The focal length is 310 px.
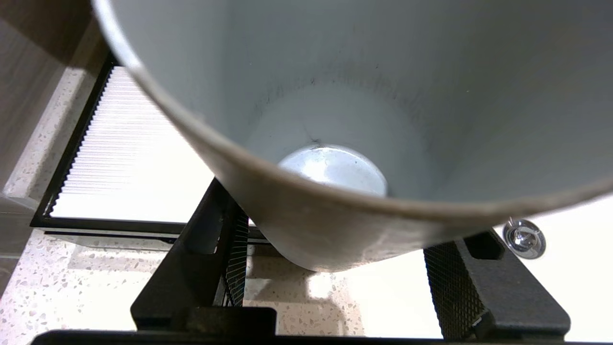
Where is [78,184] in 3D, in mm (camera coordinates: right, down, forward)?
(-167, 5, 226)

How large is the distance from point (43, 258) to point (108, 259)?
57 mm

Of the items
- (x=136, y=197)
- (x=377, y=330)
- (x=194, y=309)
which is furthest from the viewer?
(x=377, y=330)

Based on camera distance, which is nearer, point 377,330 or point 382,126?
point 382,126

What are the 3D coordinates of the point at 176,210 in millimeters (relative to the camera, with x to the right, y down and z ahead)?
(-92, 23, 218)

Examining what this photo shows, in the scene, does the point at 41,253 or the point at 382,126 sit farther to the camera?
the point at 41,253

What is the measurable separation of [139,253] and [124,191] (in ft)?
0.246

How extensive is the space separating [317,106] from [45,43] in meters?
0.304

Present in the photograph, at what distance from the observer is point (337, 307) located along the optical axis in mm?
256

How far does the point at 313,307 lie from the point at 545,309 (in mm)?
206

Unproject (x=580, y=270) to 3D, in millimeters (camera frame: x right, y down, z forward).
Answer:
(368, 124, 413)

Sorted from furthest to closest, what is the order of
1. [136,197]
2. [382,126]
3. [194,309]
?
[136,197] > [382,126] > [194,309]

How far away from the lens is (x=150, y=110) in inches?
10.03

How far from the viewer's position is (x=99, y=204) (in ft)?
0.717

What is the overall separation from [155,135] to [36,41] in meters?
0.151

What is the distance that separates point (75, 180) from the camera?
0.227 meters

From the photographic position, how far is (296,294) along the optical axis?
0.853 ft

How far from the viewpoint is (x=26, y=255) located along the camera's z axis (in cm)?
26.8

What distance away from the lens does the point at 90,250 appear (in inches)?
10.67

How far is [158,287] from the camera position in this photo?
0.238 ft

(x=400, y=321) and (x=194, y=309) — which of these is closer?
(x=194, y=309)

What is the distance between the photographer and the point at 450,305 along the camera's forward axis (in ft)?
0.286

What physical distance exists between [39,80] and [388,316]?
1.214 ft
